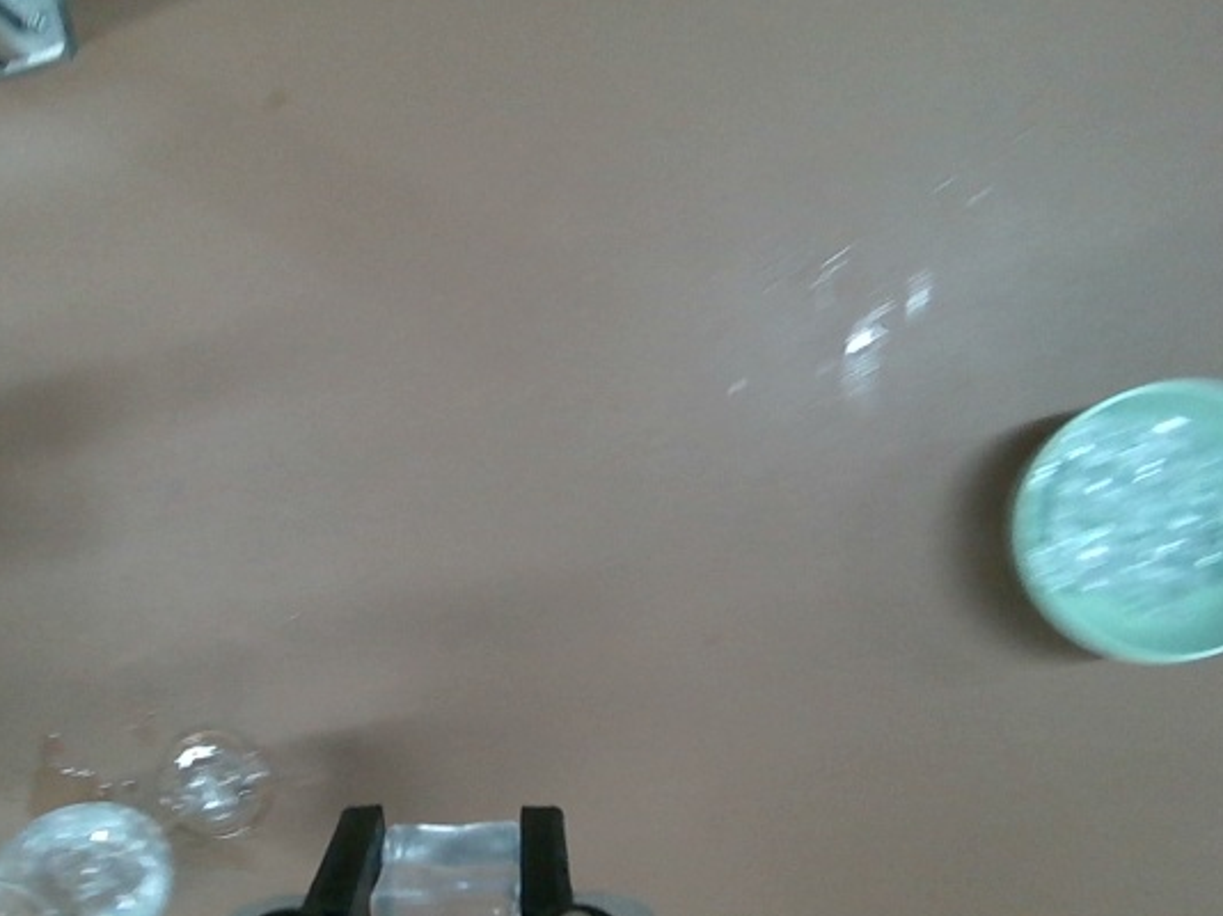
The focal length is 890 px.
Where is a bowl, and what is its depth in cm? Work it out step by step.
Position in the image: (1123, 530)
Edge pixels: (1123, 392), (1123, 658)
Span in the image = 658 - 392 = 266 px
True span ≈ 13.2 cm
Distance = focal length · true span / span in the image = 890 · 13.2 / 266 = 44.2 cm
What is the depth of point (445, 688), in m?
0.531
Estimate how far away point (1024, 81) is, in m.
0.464
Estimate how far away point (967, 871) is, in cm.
50.2
